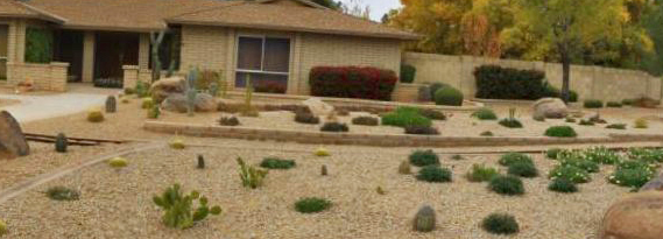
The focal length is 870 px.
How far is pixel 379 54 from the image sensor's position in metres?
30.9

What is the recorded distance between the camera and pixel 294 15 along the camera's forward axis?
103 ft

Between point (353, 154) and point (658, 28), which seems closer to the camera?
point (353, 154)

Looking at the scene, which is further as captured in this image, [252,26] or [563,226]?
[252,26]

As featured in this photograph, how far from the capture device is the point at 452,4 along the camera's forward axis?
41.0 metres

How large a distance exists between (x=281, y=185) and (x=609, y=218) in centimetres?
444

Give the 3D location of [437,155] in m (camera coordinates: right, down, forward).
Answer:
(1.75, 0.61, 14.82)

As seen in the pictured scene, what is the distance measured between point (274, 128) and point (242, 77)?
1278 centimetres

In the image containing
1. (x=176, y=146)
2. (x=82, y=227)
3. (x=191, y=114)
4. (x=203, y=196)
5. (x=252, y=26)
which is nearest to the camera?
(x=82, y=227)

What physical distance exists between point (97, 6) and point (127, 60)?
2767 mm

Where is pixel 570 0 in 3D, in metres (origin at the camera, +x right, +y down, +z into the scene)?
(8.19, -4.12, 30.96)

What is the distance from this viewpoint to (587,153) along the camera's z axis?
15.5 metres

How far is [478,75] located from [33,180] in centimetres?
2251

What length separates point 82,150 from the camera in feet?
46.2

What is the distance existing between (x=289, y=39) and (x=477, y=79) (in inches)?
278

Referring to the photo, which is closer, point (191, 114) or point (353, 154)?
point (353, 154)

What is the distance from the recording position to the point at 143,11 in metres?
34.5

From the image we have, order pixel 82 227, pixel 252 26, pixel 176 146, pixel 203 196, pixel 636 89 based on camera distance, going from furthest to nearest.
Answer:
pixel 636 89 > pixel 252 26 > pixel 176 146 > pixel 203 196 > pixel 82 227

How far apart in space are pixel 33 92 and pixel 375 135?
13643 mm

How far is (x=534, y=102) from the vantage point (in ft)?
103

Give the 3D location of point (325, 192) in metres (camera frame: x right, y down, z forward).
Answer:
(-0.10, 0.97, 11.54)

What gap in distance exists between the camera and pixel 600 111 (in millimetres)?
29349

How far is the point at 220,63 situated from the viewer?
97.7 ft
